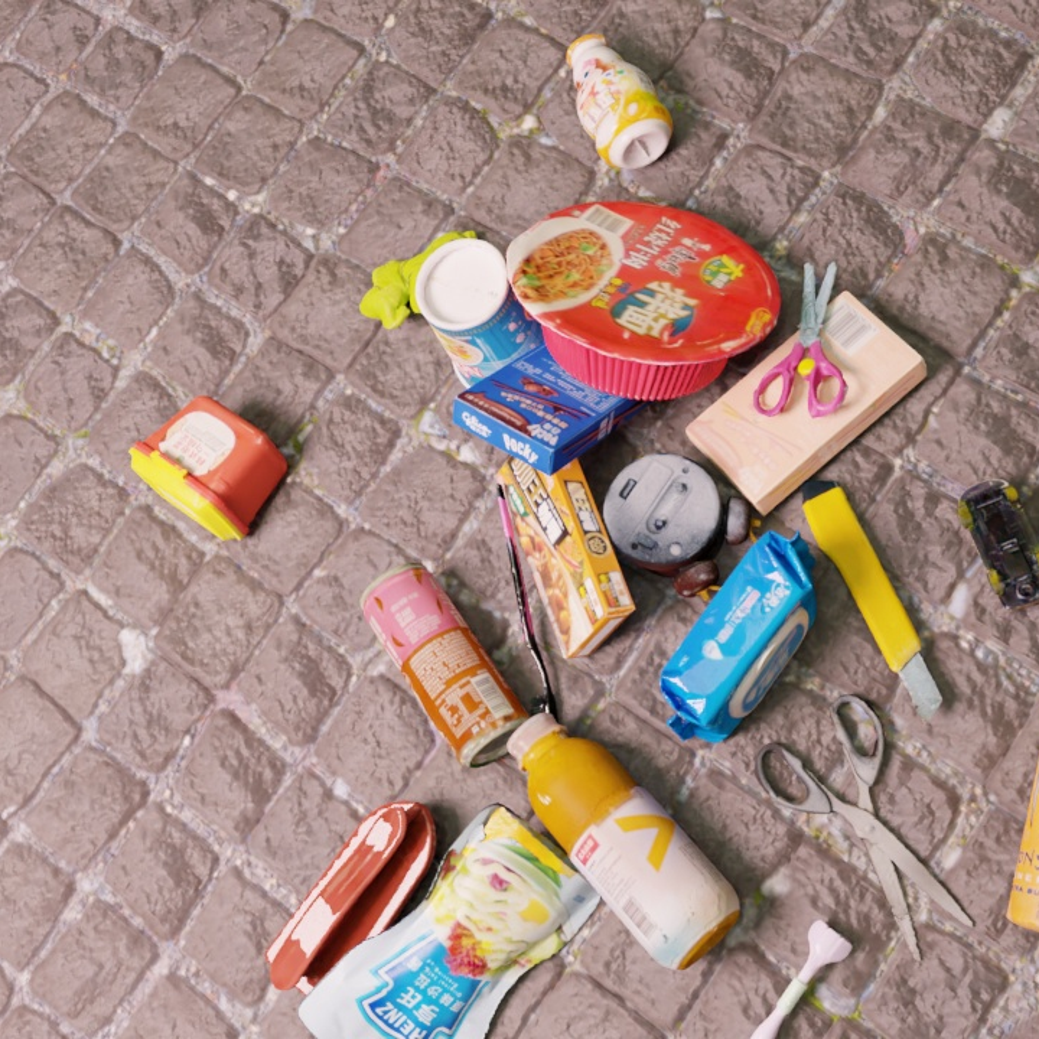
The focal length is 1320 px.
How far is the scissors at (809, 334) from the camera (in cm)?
94.4
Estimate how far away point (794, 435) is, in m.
0.93
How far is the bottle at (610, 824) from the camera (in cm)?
87.4
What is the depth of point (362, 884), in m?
0.87
